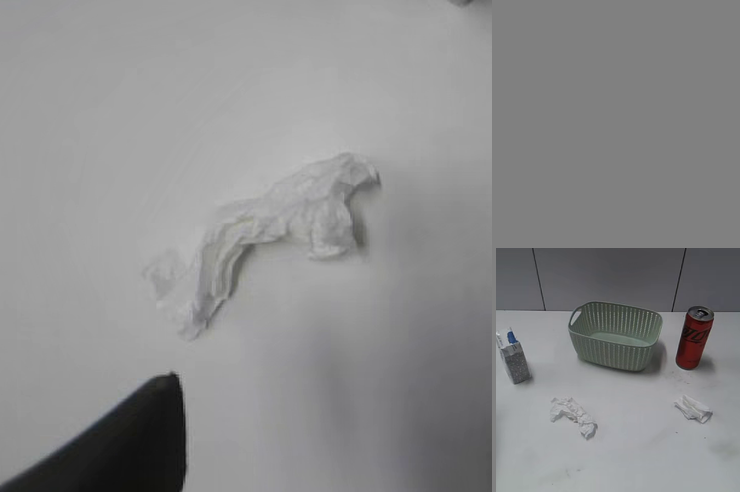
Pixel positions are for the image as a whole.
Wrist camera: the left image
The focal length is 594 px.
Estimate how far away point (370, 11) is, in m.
0.25
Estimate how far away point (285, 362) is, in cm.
26.0
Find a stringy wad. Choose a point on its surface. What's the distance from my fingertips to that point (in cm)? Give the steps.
Where the fingertips would meet: pixel (342, 418), depth: about 12.0 cm
Stringy wad: pixel (264, 239), depth: about 25.0 cm
Forward = object depth - fingertip depth = 25.0 - 12.0 = 13.0 cm
Right of the fingertips: about -3.0 cm
Down from the fingertips: about -4.1 cm
Distance = sqrt(forward^2 + right^2 + down^2) = sqrt(13.0^2 + (-3.0)^2 + (-4.1)^2) = 14.0 cm
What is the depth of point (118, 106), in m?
0.26
